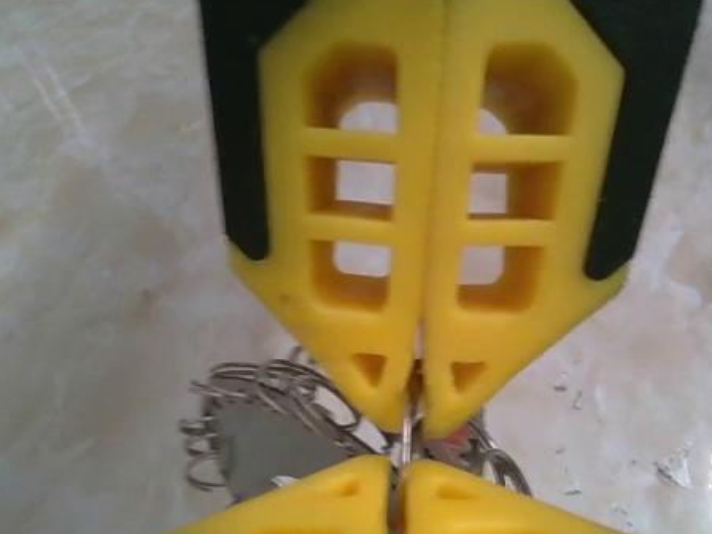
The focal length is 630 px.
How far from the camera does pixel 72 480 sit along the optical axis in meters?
0.28

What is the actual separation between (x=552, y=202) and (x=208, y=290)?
11.16 inches

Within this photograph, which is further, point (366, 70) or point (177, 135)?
point (177, 135)

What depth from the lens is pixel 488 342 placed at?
84mm

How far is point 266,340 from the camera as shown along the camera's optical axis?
313 mm

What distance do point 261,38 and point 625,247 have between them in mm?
50

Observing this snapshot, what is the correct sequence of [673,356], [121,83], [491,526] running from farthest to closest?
1. [121,83]
2. [673,356]
3. [491,526]

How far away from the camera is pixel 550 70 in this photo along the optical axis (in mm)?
71

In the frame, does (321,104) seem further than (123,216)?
No

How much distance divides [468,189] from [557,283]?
0.69 inches

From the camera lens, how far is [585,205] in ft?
0.24

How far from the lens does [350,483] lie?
83 millimetres

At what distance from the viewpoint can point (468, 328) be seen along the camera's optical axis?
83 millimetres

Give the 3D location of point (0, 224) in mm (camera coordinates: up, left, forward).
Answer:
(26, 218, 395)

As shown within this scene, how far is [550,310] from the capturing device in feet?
0.27

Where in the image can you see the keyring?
(269, 445)

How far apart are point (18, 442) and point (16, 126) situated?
0.860 feet

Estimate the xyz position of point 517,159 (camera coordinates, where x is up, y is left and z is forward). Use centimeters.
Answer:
(1.3, -1.9, 7.2)
